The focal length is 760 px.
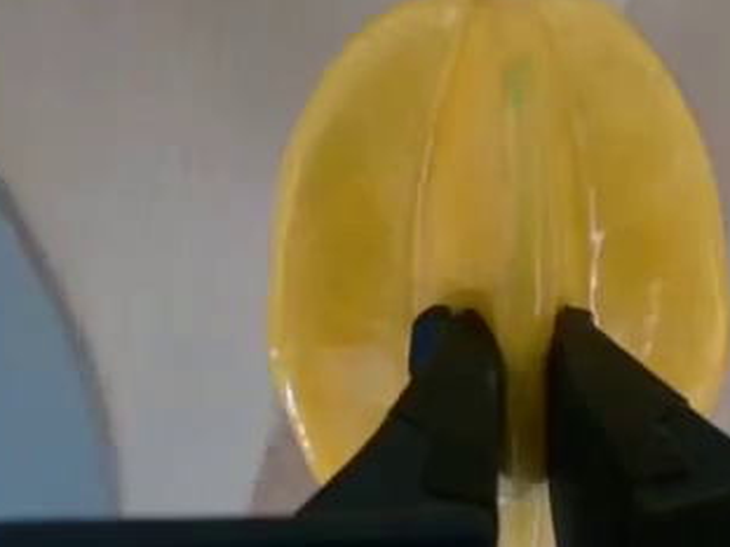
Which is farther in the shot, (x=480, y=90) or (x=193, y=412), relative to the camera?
(x=193, y=412)

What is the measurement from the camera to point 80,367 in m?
0.207

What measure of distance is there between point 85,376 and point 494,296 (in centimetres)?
14.4

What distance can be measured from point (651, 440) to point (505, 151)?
47mm

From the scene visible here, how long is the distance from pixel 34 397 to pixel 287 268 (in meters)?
0.124

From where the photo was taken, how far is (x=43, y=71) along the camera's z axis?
176mm

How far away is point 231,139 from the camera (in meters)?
0.180

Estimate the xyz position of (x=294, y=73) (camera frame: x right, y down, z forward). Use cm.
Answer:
(-1.6, -4.6, 17.2)

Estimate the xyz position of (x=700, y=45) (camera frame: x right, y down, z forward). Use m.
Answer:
(0.077, -0.052, 0.164)

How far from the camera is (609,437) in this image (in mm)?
69

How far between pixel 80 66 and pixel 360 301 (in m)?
0.101

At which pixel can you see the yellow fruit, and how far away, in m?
(494,219), 0.102 m

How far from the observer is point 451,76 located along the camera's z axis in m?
0.108

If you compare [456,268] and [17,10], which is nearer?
[456,268]

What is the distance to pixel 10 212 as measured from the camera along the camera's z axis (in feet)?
0.627

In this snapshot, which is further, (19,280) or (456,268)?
(19,280)

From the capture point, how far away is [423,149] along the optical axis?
110mm

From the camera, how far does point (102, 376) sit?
0.687ft
